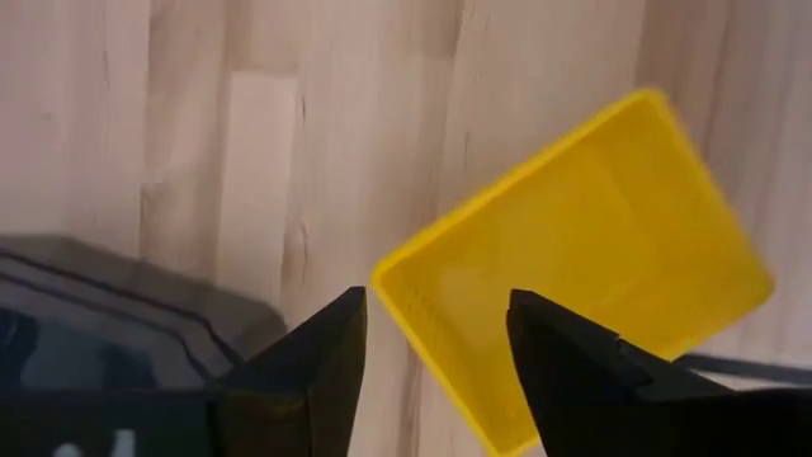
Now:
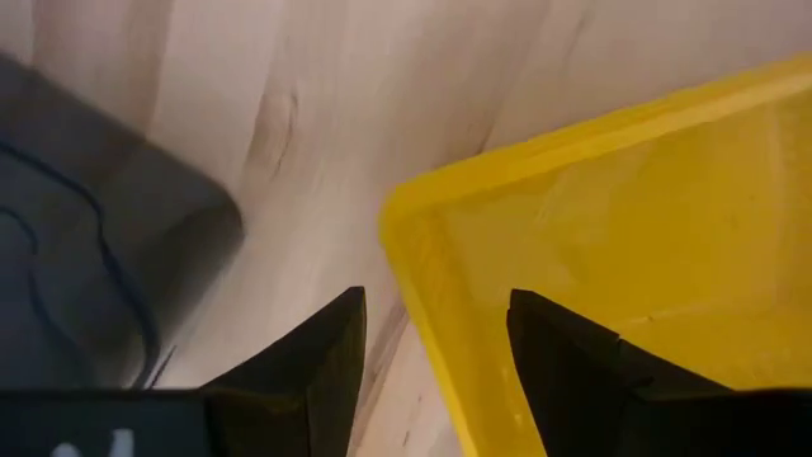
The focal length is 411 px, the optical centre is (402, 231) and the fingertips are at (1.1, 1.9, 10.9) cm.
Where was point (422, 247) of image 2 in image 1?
[413, 301]
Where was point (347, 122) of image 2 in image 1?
[339, 232]
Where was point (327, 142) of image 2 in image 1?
[331, 253]
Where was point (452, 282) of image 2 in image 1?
[443, 327]
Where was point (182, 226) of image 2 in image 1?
[247, 335]
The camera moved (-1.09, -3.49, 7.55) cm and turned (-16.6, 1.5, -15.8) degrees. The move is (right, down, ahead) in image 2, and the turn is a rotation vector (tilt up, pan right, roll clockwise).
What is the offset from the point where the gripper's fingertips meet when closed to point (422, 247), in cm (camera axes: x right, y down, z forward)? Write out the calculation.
Same point in image 1: (413, 301)
Lens distortion: small
With the camera's turn undone = (413, 301) rotated by (16.6, -1.5, 15.8) degrees = (399, 181)
Parallax in y = 181 − 247 = -66 px
Pixels from centre = 181 − 231 = -50 px
Depth = (focal length × move down − pixels from centre × move ahead) / parallax = (411 × (-3.49) − (-50) × 7.55) / (-66) = (-1434.39 − (-377.5)) / (-66) = -1056.89 / (-66) = 16.0 cm
Right of the camera = (x − centre x) × depth / focal length = (422 − 402) × 16.0 / 411 = 0.8 cm
Down from the camera = (y − centre y) × depth / focal length = (247 − 231) × 16.0 / 411 = 0.6 cm
Offset = (right, down, depth) − fingertips = (0.8, 0.6, 16.0) − (1.1, 1.9, 10.9) = (-0.3, -1.3, 5.1) cm
Between the fingers? no
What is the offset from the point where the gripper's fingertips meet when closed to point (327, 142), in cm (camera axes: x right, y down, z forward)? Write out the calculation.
Same point in image 1: (331, 253)
Lens distortion: small
With the camera's turn undone = (331, 253) rotated by (16.6, -1.5, 15.8) degrees = (331, 111)
Parallax in y = 111 − 142 = -31 px
Pixels from centre = 111 − 231 = -120 px
Depth = (focal length × move down − pixels from centre × move ahead) / parallax = (411 × (-3.49) − (-120) × 7.55) / (-31) = (-1434.39 − (-906)) / (-31) = -528.39 / (-31) = 17.0 cm
Right of the camera = (x − centre x) × depth / focal length = (327 − 402) × 17.0 / 411 = -3.1 cm
Down from the camera = (y − centre y) × depth / focal length = (142 − 231) × 17.0 / 411 = -3.7 cm
Offset = (right, down, depth) − fingertips = (-3.1, -3.7, 17.0) − (1.1, 1.9, 10.9) = (-4.2, -5.6, 6.1) cm
Between the fingers? no
